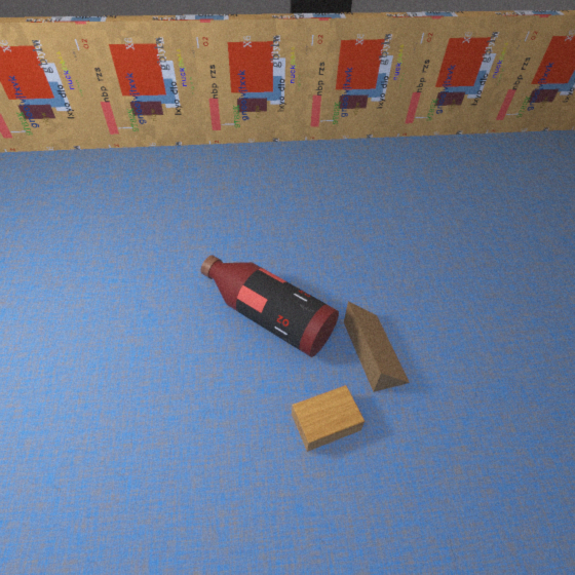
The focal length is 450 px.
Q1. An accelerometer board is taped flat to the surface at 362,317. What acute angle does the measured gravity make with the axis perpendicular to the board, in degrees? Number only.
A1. 44

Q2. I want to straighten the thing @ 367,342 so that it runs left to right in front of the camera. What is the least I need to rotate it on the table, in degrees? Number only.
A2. 75

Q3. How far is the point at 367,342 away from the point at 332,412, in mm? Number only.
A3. 91

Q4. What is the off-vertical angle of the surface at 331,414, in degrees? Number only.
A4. 90

